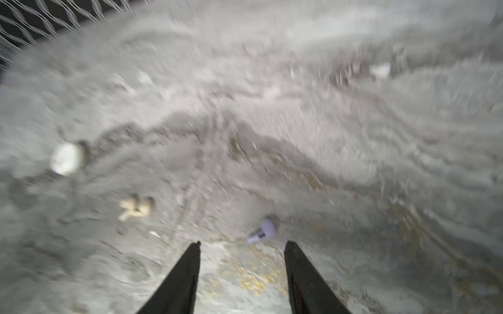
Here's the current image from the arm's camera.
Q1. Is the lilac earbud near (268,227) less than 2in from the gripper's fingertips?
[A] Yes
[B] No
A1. B

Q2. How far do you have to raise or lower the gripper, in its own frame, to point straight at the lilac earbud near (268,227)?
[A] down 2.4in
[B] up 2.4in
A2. A

